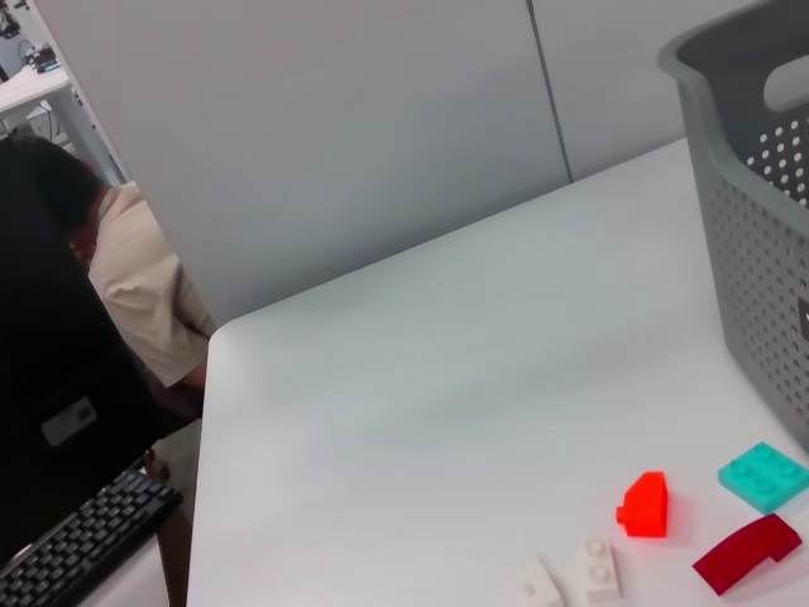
For a two-finger grasp, how wide is the orange-red block (cm)? Answer in a sentence.
Answer:
In reality, the orange-red block is 2.2 centimeters wide.
wondering how long the orange-red block is
I need it in cm. Answer in a sentence.
Answer:
The estimated length of the orange-red block is 3.2 centimeters.
Need depth of the keyboard from the camera. I need it in cm. Answer in a sentence.
Answer:
The distance between the lens and the keyboard is 82.4 centimeters.
Estimate the real-world distance between the orange-red block at [645, 502] and the keyboard at [87, 536]. I need it in cm. Answer in a sentence.
Answer:
The straight-line distance between the orange-red block and the keyboard is 65.4 centimeters.
